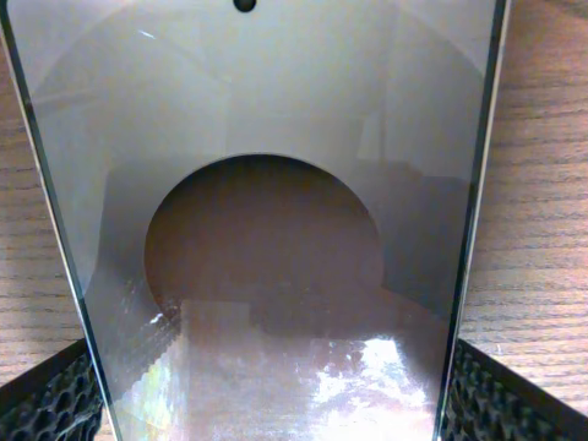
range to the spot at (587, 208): 8 centimeters.
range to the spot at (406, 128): 7 centimeters.
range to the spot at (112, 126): 7 centimeters.
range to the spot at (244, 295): 8 centimeters.
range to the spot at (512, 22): 7 centimeters.
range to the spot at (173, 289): 8 centimeters.
